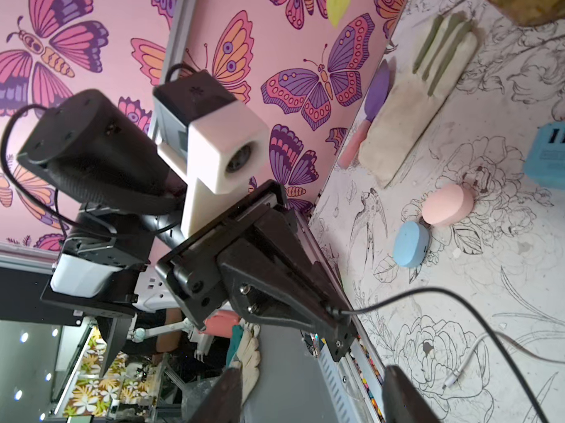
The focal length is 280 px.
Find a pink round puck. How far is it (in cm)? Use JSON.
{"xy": [448, 204], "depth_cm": 33.6}
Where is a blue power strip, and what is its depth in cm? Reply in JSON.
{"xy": [554, 169], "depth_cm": 24.4}
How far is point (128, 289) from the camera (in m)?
0.424
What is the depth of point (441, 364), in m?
0.323
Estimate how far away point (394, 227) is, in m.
0.445
